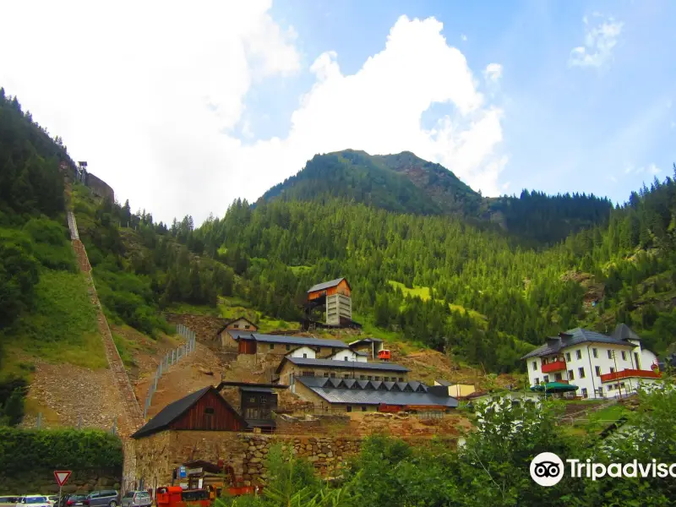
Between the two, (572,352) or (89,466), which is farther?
(572,352)

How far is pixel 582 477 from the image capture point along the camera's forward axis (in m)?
10.9

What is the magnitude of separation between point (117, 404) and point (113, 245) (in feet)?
143

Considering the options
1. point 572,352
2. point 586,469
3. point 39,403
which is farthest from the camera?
point 572,352

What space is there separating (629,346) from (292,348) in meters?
38.9

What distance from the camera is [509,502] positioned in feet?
33.6

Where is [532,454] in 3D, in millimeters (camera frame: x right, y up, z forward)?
(4304, -4437, 11626)

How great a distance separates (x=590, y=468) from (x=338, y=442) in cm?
2053

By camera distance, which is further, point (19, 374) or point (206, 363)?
point (206, 363)

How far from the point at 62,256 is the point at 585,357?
196 ft

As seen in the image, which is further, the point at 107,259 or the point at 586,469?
the point at 107,259

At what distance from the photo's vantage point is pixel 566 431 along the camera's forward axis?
12615 millimetres

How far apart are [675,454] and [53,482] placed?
2911 cm

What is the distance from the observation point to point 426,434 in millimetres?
34823

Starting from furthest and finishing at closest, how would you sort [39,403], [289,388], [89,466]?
[289,388] → [39,403] → [89,466]

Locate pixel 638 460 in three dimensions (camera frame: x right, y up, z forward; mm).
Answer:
(5997, -4143, 10496)

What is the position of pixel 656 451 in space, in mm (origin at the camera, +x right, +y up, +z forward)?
(6304, -3928, 10417)

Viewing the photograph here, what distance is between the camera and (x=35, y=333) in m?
42.7

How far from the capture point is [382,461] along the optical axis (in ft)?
49.7

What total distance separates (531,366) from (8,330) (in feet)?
185

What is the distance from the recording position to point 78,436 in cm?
2897

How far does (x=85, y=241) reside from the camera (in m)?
71.0

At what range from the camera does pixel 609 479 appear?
10326mm
